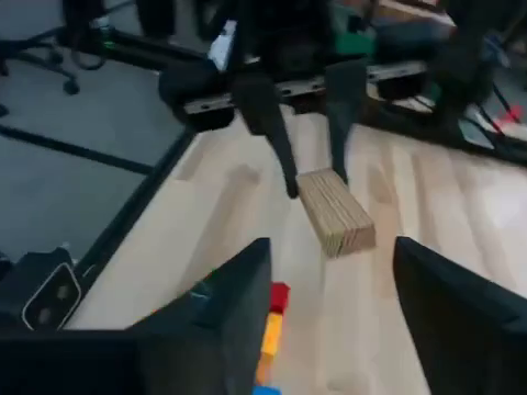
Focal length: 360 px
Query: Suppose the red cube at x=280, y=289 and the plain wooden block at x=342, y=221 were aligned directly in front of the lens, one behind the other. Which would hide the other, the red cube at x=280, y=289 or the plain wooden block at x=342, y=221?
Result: The plain wooden block
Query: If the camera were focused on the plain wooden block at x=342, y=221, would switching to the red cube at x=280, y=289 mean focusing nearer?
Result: No
